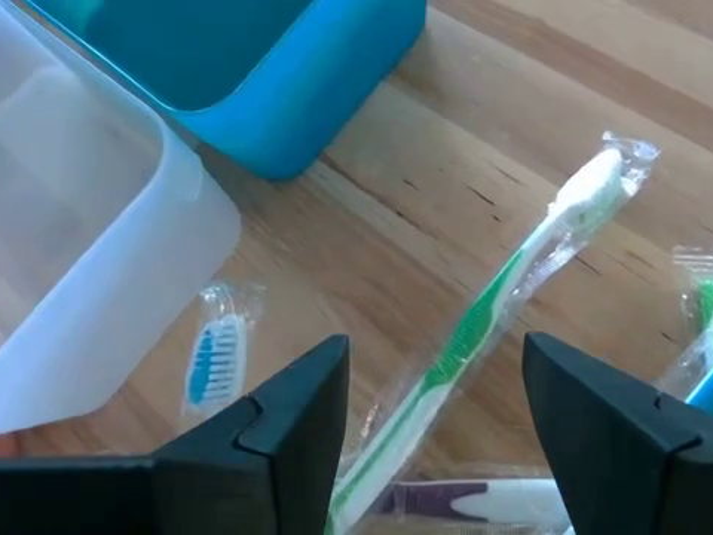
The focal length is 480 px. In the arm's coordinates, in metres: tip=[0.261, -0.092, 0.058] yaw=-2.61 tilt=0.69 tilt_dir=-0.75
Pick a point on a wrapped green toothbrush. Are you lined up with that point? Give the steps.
Wrapped green toothbrush: at (508, 290)
Going straight down, the gripper lands at: (473, 373)
Error right in the image ≈ 0.014 m
Error up in the image ≈ 0.029 m
Image right, in the arm's axes = (cos(yaw), sin(yaw)) = (cos(-2.61), sin(-2.61)) = (-0.862, -0.507)
Image up, in the arm's axes = (-sin(yaw), cos(yaw)) = (0.507, -0.862)
Move = error right × image right + error up × image up = 0.014 × (-0.862, -0.507) + 0.029 × (0.507, -0.862) = (0.003, -0.032) m
New position = tip + move = (0.261, -0.092) + (0.003, -0.032) = (0.264, -0.124) m
Distance to move = √(0.003² + (-0.032)²) = 0.032 m
Lined up (within 0.02 m)? 0.032 ≥ 0.02, so no
